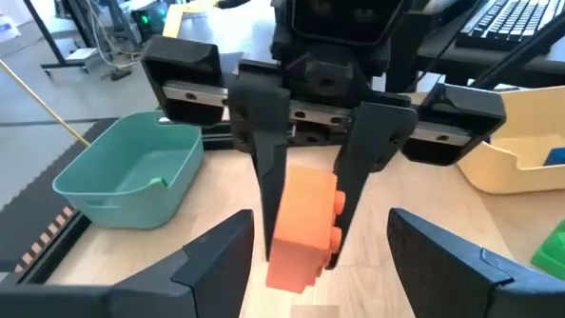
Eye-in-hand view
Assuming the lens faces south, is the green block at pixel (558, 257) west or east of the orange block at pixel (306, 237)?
West
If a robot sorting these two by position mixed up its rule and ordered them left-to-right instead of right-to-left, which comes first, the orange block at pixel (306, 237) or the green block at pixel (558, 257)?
The orange block
